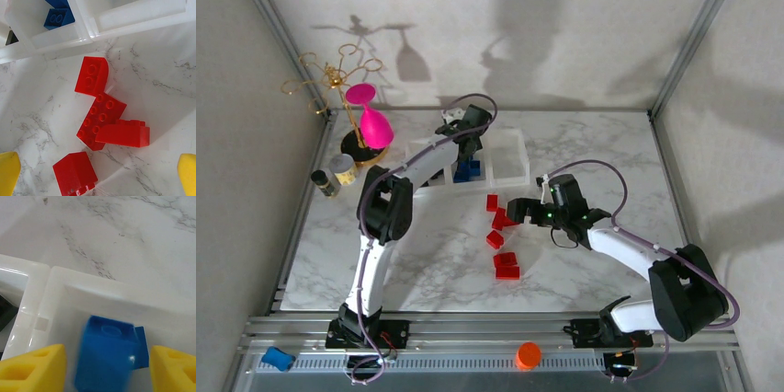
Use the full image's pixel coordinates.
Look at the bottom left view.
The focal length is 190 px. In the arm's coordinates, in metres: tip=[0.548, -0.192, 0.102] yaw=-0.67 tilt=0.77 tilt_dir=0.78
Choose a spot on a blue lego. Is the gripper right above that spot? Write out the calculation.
Blue lego: at (104, 359)
Where the gripper would land: (104, 353)
Gap right in the picture ≈ 0.001 m
Gap up in the picture ≈ -0.004 m
Picture right, in the arm's axes = (cos(yaw), sin(yaw)) = (cos(-0.67), sin(-0.67)) = (0.784, -0.621)
Picture up, in the arm's axes = (-sin(yaw), cos(yaw)) = (0.621, 0.784)
Move = gap right * picture right + gap up * picture up = 0.001 * (0.784, -0.621) + (-0.004) * (0.621, 0.784) = (-0.002, -0.004) m
Target = tip + move = (0.548, -0.192) + (-0.002, -0.004) = (0.546, -0.196) m
Distance to move = sqrt((-0.002)^2 + (-0.004)^2) = 0.004 m
Lined up (within 0.02 m)? 0.004 < 0.02, so yes
